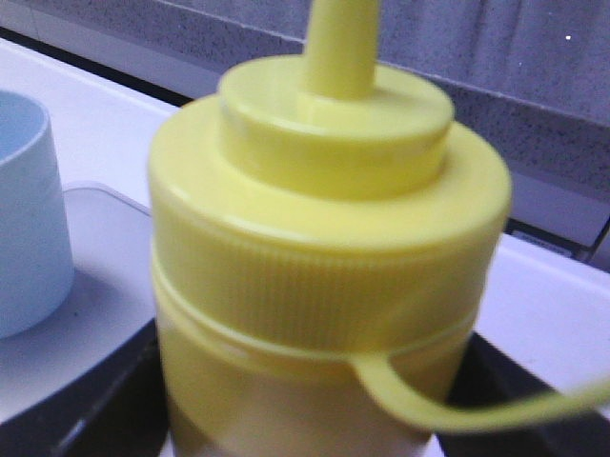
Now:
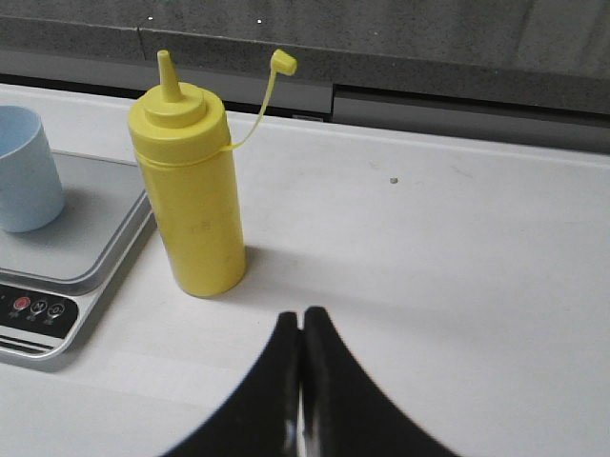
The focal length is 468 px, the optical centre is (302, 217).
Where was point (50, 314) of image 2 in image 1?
out of view
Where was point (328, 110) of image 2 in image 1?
[588, 242]
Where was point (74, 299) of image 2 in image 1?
out of view
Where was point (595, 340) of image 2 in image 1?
out of view
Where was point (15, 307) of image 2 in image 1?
out of view
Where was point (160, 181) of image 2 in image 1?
out of view
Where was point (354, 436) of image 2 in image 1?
on the gripper
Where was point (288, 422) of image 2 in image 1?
on the gripper
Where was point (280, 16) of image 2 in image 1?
[544, 67]
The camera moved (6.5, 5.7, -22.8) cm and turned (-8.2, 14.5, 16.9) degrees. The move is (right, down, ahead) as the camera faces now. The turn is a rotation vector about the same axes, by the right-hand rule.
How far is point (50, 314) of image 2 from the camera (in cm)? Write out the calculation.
Same point in image 1: out of view, so can't triangulate
Depth by eye ≈ 35.5 cm
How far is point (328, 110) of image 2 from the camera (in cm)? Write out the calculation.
Same point in image 1: (588, 242)
Lens distortion: small
Without the rotation = (588, 242) rotated by (8.2, -14.5, -16.9) degrees = (435, 116)
Disparity in x = 435 - 328 = 107 px
Pixels from centre = 435 - 302 = 133 px
Depth = (focal length · move right - pixels from centre · move ahead) / disparity = (468 · 6.5 - 133 · (-22.8)) / 107 = (3042 - (-3032.4)) / 107 = 6074.4 / 107 = 56.8 cm
